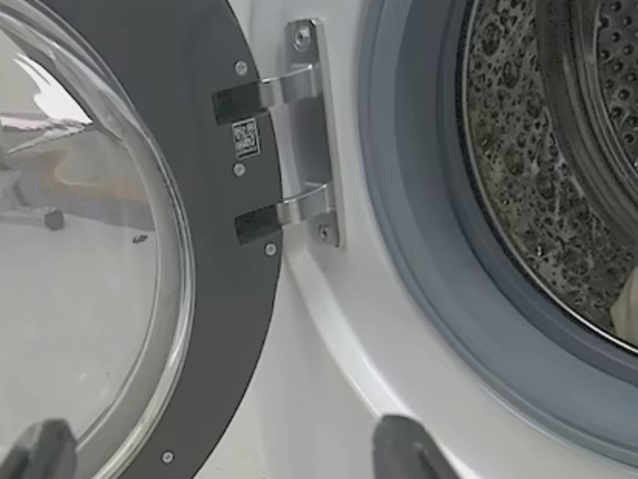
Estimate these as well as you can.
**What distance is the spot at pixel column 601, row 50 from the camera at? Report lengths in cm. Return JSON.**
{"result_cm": 70.6}

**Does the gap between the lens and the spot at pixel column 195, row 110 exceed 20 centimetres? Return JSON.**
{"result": true}

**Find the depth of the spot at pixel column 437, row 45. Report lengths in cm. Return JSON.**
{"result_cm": 44.4}

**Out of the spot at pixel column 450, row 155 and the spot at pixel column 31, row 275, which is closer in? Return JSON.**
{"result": "spot at pixel column 31, row 275"}

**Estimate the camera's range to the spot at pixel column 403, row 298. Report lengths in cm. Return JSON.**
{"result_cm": 50.0}

